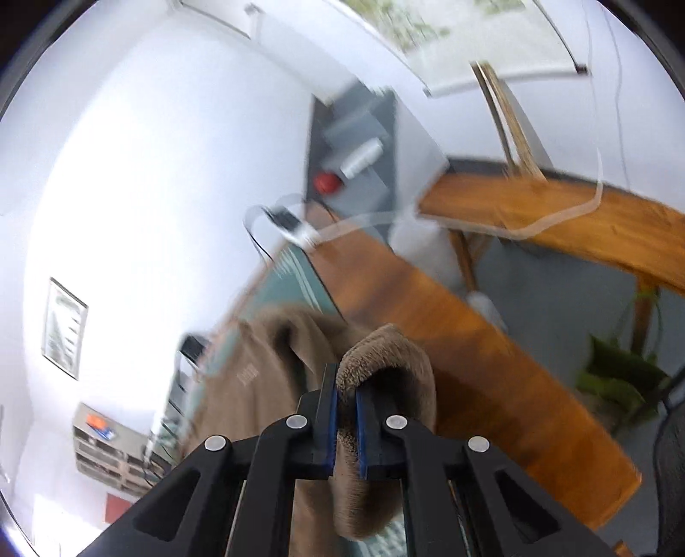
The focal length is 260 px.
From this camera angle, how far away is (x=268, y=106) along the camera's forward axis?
169.9 centimetres

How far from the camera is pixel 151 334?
2.216 metres

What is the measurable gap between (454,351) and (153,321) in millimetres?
2811

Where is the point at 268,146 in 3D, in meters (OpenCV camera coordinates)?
(-0.640, -1.284, 1.886)

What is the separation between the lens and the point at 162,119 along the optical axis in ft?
4.591

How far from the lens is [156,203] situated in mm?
1731

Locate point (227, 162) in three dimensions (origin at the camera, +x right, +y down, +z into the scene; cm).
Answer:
(-96.9, -113.8, 182.5)

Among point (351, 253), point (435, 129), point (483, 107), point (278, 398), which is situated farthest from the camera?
point (435, 129)

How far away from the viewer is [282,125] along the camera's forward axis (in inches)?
71.95

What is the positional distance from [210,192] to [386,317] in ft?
7.101

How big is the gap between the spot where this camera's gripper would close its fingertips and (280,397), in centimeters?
28.5

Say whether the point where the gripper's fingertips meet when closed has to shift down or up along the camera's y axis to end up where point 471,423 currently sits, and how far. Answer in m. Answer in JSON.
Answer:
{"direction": "down", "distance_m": 0.069}

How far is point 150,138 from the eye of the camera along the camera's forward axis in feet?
4.720

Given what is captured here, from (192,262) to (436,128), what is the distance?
7.125 feet

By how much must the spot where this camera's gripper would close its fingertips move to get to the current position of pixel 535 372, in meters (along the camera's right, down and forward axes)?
(0.158, 0.023, 0.044)

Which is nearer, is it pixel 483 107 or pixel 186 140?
pixel 483 107

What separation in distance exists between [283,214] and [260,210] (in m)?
1.622

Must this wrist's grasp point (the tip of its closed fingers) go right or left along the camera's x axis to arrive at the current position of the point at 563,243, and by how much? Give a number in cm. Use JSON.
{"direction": "right", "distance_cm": 52.8}

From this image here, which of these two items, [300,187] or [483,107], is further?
[300,187]

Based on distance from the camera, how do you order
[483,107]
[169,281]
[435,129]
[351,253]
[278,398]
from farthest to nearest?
[169,281], [435,129], [483,107], [351,253], [278,398]

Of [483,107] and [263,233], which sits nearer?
[483,107]

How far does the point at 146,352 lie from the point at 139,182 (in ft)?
5.779

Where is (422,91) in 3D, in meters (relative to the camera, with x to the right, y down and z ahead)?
(0.369, -0.997, 0.932)

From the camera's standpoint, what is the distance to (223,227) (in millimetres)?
2074

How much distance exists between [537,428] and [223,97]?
2.495 meters

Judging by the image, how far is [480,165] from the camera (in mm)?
1130

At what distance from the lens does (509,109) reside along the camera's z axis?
64.1cm
